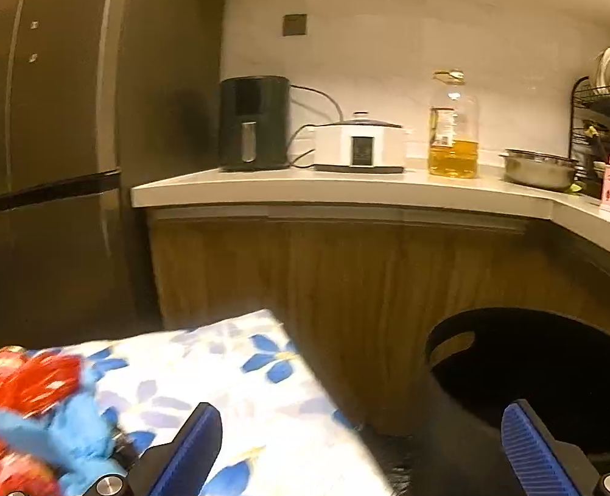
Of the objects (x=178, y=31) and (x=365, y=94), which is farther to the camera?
(x=365, y=94)

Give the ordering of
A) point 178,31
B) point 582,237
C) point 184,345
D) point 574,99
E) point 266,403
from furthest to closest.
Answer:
point 574,99, point 178,31, point 582,237, point 184,345, point 266,403

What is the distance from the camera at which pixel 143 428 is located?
0.284 meters

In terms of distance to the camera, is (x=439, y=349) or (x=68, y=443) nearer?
(x=68, y=443)

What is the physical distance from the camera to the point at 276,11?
3.943ft

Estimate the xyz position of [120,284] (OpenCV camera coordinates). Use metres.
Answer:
(-0.439, 0.069, 0.812)

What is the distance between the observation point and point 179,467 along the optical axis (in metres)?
0.076

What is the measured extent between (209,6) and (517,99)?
3.672ft

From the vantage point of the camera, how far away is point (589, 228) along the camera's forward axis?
0.517 meters

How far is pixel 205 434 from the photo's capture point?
9.4cm

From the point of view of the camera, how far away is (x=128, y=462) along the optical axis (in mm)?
209

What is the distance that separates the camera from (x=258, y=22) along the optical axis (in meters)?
1.221

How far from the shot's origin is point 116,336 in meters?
0.842

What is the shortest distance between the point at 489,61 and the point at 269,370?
4.207 feet

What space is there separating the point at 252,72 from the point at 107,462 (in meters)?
1.330

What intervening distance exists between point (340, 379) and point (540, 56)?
1.317m

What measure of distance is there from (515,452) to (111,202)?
0.874m

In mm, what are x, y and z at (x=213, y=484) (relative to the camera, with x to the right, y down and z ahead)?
(-74, 168, 231)

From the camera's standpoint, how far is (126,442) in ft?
0.733

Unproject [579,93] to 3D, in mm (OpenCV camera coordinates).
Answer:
(965, -627, 1035)

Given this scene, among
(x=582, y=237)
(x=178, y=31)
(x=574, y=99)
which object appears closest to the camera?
(x=582, y=237)

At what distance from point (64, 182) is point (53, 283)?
26.8 cm

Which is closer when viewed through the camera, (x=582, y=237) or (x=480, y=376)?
(x=480, y=376)
